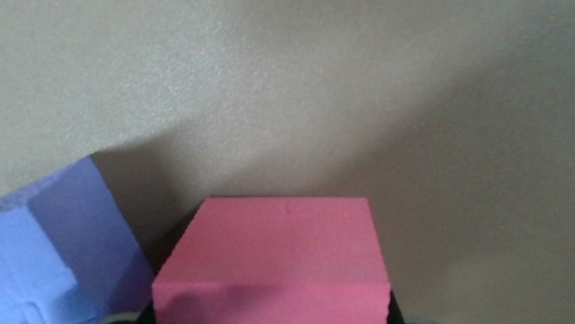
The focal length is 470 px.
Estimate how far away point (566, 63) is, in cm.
15.6
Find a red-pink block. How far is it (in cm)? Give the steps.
Pixel: (271, 291)
Edges: (154, 304), (387, 304)
Size in pixels = 387 − 154 = 233 px
Physical size ≈ 5.9 cm
Depth = focal length × physical size ÷ size in pixels = 470 × 5.9 ÷ 233 = 11.9 cm
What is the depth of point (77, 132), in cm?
17.0
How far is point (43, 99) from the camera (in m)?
0.168
